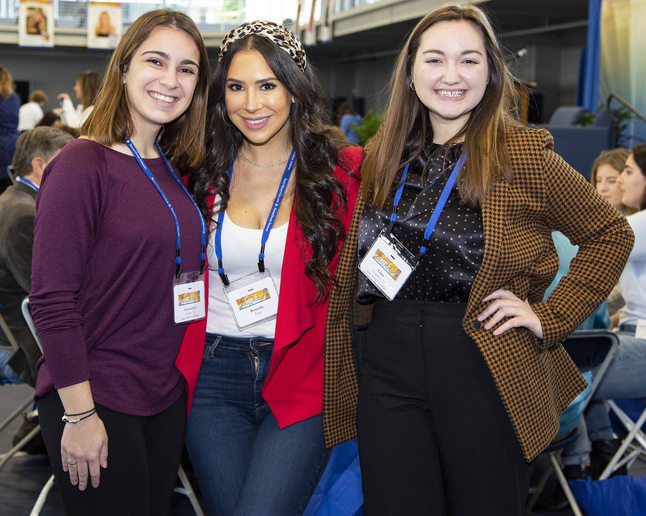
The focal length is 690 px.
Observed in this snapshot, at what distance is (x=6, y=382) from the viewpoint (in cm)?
313

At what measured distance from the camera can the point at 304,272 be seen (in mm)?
1816

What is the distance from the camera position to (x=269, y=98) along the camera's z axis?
6.35 ft

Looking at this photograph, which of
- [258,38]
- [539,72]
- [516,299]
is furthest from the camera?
[539,72]

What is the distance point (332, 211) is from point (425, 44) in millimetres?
502

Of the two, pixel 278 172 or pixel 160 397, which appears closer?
pixel 160 397

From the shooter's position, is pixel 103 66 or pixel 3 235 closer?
pixel 103 66

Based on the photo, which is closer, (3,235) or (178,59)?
(178,59)

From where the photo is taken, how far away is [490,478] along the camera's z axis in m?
1.56

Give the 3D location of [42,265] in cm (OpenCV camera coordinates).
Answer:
(-60, 2, 145)

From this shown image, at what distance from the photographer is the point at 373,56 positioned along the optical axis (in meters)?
21.6

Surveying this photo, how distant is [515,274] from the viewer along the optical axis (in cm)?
158

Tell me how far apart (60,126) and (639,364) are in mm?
4642

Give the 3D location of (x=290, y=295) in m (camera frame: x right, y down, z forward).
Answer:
(-0.08, 0.10, 1.79)

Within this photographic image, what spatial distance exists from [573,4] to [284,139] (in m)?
11.7

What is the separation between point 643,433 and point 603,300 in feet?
7.78

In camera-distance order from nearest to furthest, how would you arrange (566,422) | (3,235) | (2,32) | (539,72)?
(566,422) < (3,235) < (539,72) < (2,32)

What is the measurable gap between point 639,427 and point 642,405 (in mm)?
1005

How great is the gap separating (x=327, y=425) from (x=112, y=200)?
0.78 m

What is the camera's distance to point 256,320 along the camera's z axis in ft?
5.82

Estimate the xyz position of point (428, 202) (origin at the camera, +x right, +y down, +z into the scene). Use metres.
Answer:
(0.25, -0.13, 1.62)

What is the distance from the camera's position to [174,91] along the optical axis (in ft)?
5.79

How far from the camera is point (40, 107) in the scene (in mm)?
11884
